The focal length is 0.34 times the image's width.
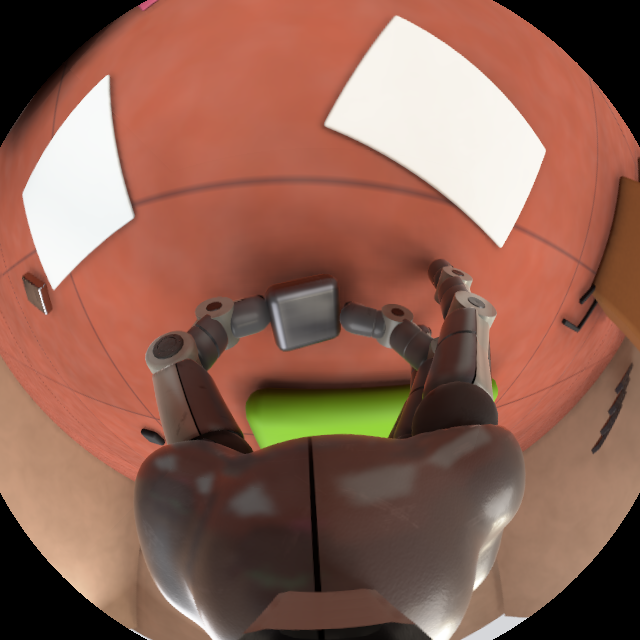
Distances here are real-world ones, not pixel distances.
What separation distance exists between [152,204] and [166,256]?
0.149ft

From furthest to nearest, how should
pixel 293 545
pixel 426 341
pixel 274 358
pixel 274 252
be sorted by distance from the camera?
pixel 274 358
pixel 274 252
pixel 426 341
pixel 293 545

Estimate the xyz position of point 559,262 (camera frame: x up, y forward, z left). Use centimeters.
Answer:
(7.4, 15.2, -30.8)

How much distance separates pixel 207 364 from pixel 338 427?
0.154 m

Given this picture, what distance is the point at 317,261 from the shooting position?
0.513 feet

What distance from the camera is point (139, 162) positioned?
0.310ft

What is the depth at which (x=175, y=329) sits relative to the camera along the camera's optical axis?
0.608 ft

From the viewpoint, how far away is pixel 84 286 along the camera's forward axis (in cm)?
14.4

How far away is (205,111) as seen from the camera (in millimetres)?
84

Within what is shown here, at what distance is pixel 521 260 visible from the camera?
0.155 metres

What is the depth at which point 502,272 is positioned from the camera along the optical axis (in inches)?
6.43

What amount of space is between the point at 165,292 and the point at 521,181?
0.334 m

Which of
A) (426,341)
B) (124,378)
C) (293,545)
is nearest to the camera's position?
(293,545)

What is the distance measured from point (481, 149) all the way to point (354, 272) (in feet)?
0.488

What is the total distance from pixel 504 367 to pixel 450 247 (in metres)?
0.254

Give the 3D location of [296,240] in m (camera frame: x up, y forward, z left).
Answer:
(0.056, 0.146, 0.016)

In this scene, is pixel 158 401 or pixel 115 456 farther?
pixel 115 456

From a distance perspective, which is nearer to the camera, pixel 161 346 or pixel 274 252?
pixel 161 346

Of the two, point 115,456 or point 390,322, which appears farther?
point 115,456

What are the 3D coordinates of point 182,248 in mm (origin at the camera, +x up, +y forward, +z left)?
(56, 141, 107)

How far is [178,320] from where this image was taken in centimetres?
17.9

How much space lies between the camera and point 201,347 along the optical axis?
0.332 feet

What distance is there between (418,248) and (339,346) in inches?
4.43
